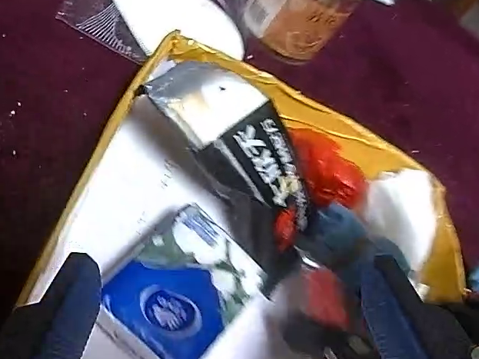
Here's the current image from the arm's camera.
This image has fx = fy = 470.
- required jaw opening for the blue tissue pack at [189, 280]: 52 mm
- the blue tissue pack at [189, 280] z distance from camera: 201 mm
